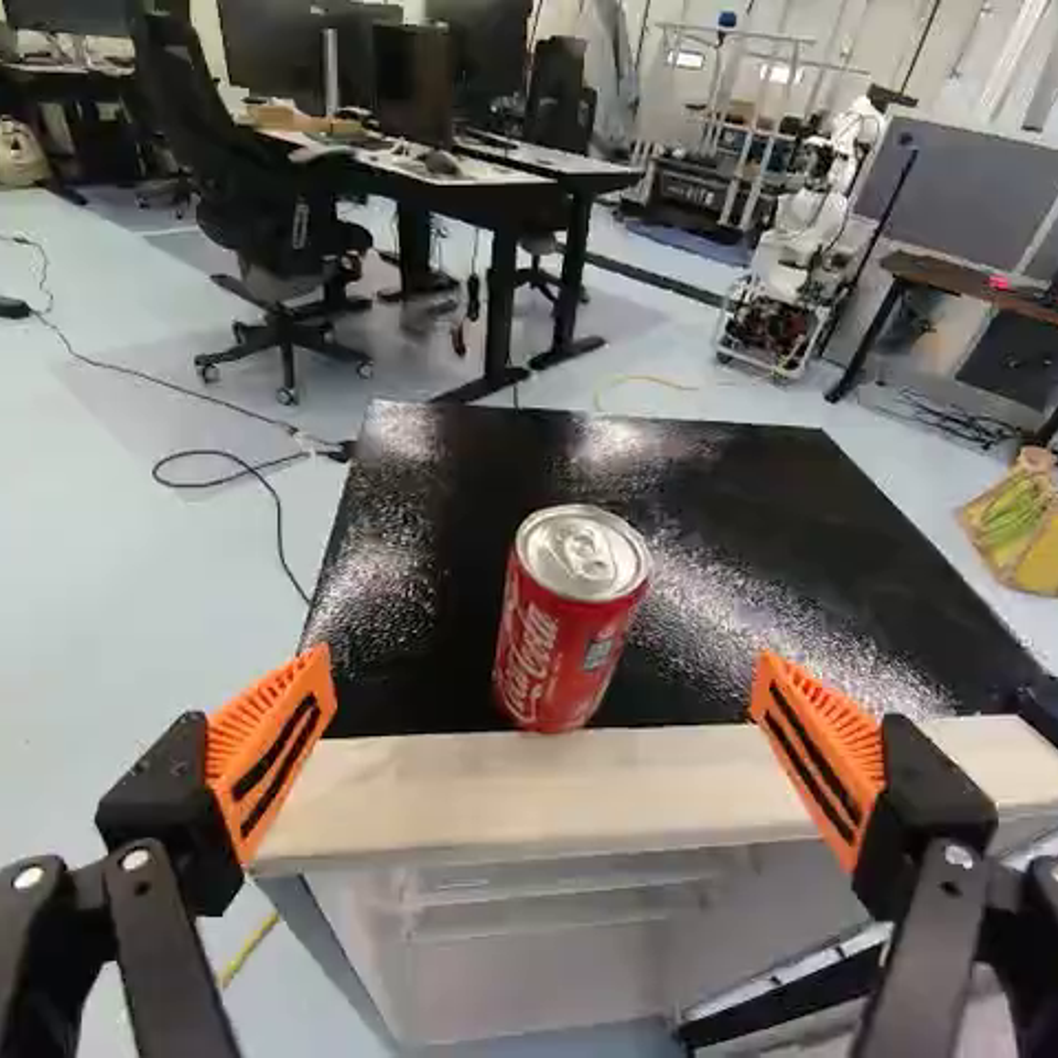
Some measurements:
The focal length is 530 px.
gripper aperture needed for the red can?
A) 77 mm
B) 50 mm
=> B)
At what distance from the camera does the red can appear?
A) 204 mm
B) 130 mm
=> A)
